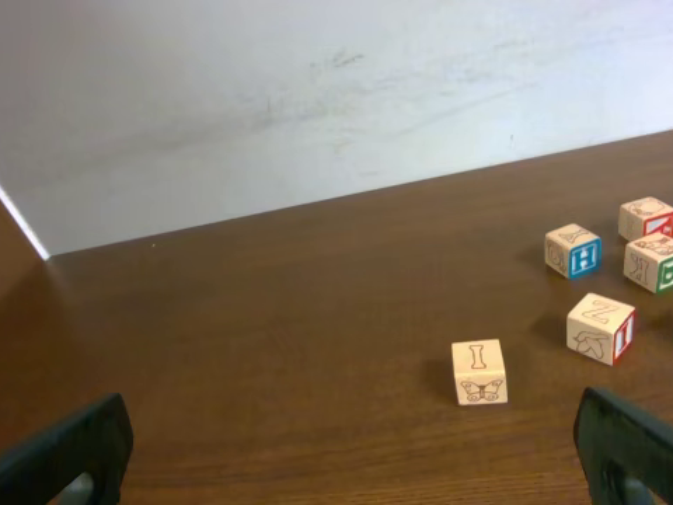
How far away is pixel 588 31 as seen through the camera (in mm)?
505

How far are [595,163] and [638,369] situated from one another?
1.079ft

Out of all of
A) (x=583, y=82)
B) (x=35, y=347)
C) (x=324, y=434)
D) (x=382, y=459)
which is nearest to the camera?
(x=382, y=459)

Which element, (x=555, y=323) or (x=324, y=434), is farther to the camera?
(x=555, y=323)

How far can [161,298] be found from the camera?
1.688 ft

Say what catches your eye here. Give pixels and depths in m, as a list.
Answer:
- lone bone-picture block (480, 372): 0.270 m

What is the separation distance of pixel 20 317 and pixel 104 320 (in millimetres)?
145

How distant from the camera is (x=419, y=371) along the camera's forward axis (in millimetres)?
323

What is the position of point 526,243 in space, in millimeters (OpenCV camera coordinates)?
(181, -9, 424)

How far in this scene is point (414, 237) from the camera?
485mm

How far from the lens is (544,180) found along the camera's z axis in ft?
1.720

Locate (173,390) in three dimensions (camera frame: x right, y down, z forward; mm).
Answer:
(-133, 113, 375)

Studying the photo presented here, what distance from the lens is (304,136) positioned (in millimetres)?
594

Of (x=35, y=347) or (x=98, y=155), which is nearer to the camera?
(x=35, y=347)

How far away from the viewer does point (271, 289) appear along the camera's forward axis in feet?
1.540

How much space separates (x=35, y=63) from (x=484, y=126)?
56.2 centimetres

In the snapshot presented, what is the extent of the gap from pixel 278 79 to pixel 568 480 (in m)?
0.504

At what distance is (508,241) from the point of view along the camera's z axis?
0.434 meters
